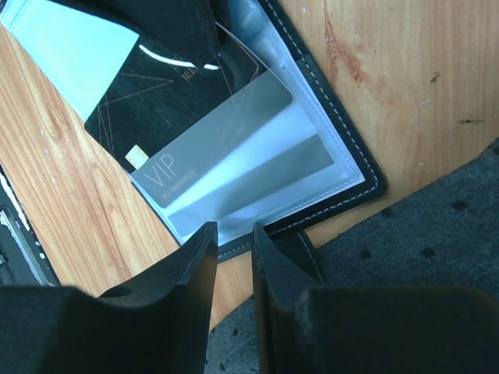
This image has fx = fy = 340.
1. Check the distance from my fingertips to the grey dotted cloth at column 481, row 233. [cm] Use a full sentence.
The separation between the fingertips and the grey dotted cloth measures 9.3cm.
